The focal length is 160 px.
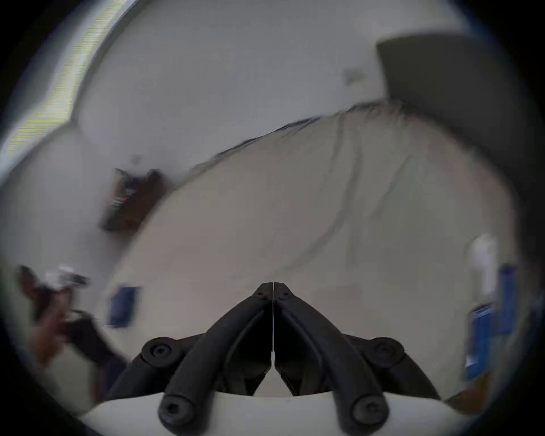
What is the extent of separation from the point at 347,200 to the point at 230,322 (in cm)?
43.4

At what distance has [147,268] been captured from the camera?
1.801 feet

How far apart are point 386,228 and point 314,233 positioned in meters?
0.18

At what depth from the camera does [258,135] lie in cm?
119.8

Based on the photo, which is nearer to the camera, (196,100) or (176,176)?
(196,100)

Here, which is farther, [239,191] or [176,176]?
[176,176]

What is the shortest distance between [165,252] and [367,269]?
2.318 feet

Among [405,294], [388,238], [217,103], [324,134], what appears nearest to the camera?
[405,294]

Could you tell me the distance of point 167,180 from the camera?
151.6cm

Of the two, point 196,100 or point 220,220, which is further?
point 196,100

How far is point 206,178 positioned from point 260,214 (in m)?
0.67

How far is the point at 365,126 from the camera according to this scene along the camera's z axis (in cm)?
69.1

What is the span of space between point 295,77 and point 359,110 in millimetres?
516

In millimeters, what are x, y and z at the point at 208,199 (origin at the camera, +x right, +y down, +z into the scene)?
(-314, -94, 751)

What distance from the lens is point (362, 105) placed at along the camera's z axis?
91.4 centimetres

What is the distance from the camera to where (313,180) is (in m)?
0.54

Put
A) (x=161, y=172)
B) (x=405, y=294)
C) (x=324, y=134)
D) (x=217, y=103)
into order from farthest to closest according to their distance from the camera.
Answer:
1. (x=161, y=172)
2. (x=217, y=103)
3. (x=324, y=134)
4. (x=405, y=294)

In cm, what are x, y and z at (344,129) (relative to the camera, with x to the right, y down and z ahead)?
(39.5, -49.1, 74.7)

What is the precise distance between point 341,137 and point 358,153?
195 mm

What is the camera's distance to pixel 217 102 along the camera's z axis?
3.244 feet

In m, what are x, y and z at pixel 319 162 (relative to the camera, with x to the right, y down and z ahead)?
(0.187, -0.222, 0.600)

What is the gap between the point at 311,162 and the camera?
626 mm

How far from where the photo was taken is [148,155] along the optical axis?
128.2 centimetres
